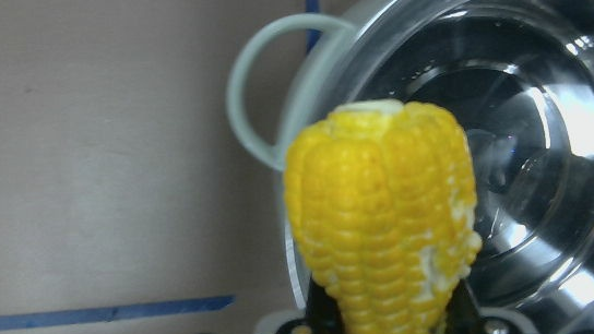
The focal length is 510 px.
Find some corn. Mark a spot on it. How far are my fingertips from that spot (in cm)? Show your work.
Where the fingertips would meet: at (382, 288), depth ~ 16.0 cm
Corn: at (380, 198), depth ~ 12.1 cm
Forward = object depth - fingertip depth = 12.1 - 16.0 = -3.9 cm
Right of the fingertips ~ -0.4 cm
Down from the fingertips ~ -3.6 cm
Total distance = sqrt(forward**2 + right**2 + down**2) = sqrt((-3.9)**2 + (-0.4)**2 + (-3.6)**2) = 5.3 cm
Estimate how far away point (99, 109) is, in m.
0.325
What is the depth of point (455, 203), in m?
0.130
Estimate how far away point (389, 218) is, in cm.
12.2
